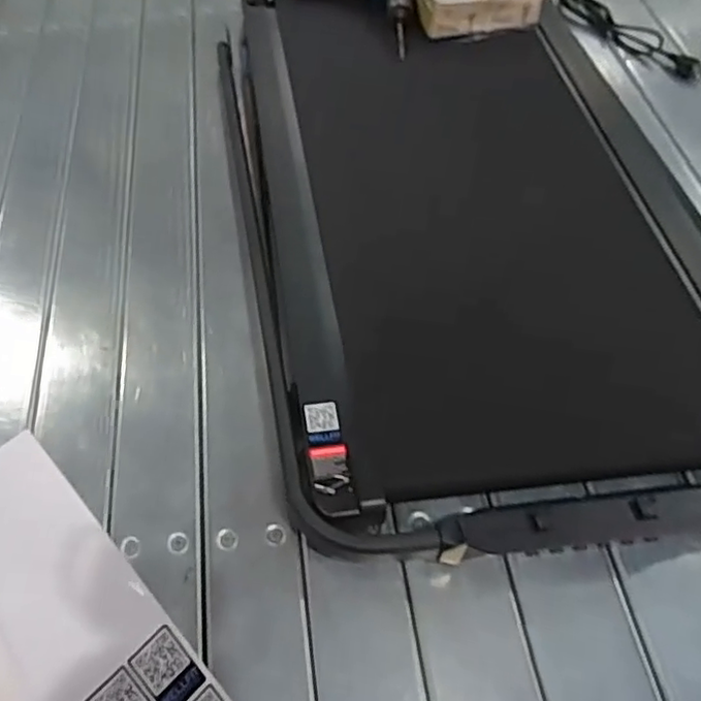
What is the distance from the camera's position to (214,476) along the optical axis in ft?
2.286

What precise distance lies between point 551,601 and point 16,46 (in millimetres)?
1335

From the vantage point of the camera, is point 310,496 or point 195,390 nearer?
point 310,496

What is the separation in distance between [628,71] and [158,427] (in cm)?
100.1

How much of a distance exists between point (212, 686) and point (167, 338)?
0.475 metres

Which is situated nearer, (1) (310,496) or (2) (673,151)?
(1) (310,496)

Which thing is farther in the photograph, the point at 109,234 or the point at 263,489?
the point at 109,234

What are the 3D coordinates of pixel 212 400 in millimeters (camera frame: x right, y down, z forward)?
(-168, 60, 758)

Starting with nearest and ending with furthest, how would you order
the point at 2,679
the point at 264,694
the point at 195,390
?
the point at 2,679, the point at 264,694, the point at 195,390

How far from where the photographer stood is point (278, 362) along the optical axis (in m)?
0.736

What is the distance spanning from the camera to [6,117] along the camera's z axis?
1.081 meters

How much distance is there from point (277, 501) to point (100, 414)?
24.0 cm

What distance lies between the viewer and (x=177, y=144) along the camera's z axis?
104.1cm

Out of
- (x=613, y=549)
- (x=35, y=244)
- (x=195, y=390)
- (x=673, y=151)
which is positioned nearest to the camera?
(x=613, y=549)

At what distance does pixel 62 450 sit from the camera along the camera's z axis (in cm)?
69.2

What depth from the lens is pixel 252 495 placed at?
2.239ft

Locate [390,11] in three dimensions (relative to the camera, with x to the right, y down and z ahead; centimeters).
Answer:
(5.5, -53.6, 107.1)

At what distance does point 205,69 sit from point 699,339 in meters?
0.907

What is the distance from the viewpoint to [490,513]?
0.614 m

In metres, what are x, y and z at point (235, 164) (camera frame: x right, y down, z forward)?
(-0.174, -0.274, 0.953)

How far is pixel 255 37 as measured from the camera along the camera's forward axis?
1.129 meters

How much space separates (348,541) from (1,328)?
21.80 inches

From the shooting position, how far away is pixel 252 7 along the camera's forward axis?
1156 millimetres
